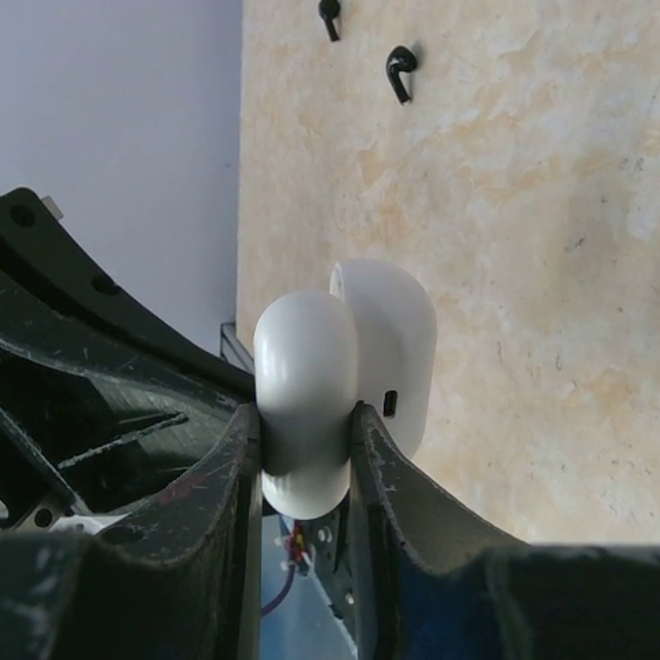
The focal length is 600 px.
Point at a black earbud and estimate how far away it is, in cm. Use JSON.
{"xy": [399, 62], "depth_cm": 33.9}
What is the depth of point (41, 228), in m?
0.19
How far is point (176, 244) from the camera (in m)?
0.75
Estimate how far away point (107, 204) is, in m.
0.70
